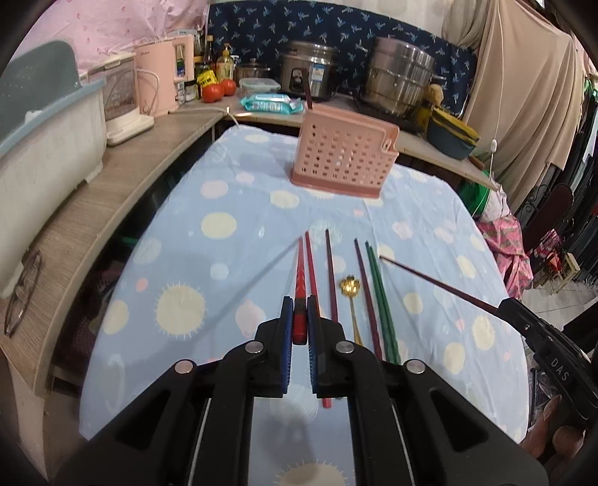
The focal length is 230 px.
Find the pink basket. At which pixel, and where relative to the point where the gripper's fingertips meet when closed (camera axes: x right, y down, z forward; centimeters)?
[342,157], offset (7.5, -18.3, 24.7)

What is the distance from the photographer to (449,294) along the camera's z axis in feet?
1.012

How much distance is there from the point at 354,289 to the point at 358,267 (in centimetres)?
4.4

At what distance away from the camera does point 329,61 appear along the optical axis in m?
0.712

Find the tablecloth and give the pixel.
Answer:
(209, 239)

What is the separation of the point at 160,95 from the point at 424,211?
2.477ft

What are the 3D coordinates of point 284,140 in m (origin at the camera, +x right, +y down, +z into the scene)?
(-0.038, -0.261, 0.546)

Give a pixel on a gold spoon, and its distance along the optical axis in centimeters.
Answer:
(350, 290), 28.1 centimeters

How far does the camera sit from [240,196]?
36.5 centimetres

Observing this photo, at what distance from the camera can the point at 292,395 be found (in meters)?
0.193

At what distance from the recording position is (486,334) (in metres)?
0.263

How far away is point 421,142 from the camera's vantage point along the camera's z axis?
2.479 feet

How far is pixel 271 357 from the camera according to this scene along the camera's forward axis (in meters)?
0.072

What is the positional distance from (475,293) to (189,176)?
57.1 cm

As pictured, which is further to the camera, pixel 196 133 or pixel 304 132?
pixel 196 133

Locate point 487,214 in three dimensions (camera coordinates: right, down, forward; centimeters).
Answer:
(86.9, -13.2, 79.8)

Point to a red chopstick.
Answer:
[300, 269]

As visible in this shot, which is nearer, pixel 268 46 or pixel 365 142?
pixel 365 142

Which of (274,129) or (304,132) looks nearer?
(304,132)

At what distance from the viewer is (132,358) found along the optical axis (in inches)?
6.97

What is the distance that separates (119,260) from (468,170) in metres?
1.070
